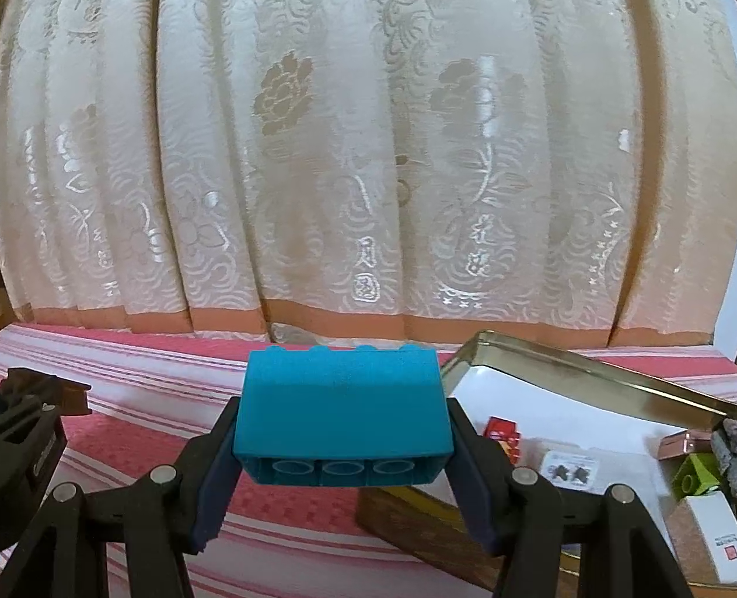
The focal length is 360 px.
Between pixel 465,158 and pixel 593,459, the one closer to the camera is pixel 593,459.
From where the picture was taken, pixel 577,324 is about 38 centimeters away.
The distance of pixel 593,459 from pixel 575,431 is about 9 centimeters.
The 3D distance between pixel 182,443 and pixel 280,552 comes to 12 centimeters.
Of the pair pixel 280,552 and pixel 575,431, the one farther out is pixel 575,431.
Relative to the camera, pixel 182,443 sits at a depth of 23 centimeters.
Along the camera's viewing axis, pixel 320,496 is 20 centimeters out.
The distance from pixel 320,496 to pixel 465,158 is 31 centimeters.
